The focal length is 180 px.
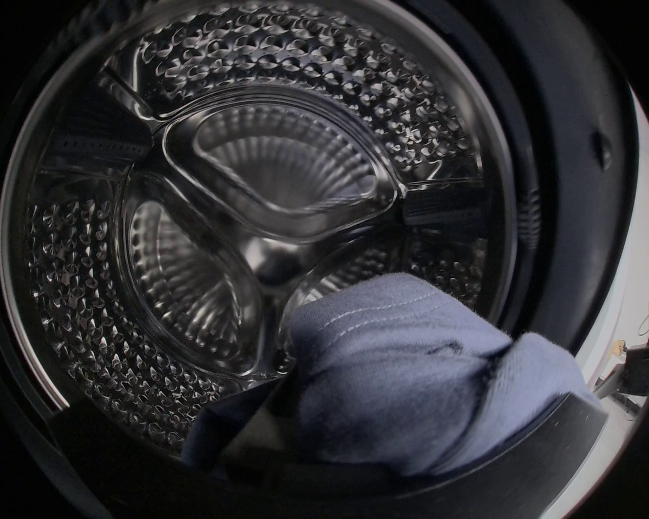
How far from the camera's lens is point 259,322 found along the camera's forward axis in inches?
10.13

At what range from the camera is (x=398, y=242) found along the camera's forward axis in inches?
12.53

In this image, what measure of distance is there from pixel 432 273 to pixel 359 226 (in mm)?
147

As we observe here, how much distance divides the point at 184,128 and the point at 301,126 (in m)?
0.16

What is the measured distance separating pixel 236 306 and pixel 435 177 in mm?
362

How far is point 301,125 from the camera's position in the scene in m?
0.21

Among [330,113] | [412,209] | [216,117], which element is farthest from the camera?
[412,209]

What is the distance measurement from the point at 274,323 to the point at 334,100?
0.35 metres

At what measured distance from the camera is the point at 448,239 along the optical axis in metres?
0.25

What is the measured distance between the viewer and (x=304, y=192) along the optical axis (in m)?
0.24

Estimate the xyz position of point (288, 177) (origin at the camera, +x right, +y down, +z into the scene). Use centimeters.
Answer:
(-4.9, -11.4, 22.9)

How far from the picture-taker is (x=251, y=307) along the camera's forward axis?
250mm

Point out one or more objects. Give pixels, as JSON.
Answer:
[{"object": "steel drum", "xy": [222, 203]}]

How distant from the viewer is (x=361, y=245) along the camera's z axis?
0.941 ft

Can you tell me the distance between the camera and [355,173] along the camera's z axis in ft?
0.87

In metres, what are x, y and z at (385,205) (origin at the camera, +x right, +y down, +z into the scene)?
(0.107, -0.094, 0.289)

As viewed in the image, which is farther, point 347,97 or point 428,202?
point 428,202

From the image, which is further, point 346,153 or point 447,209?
point 346,153
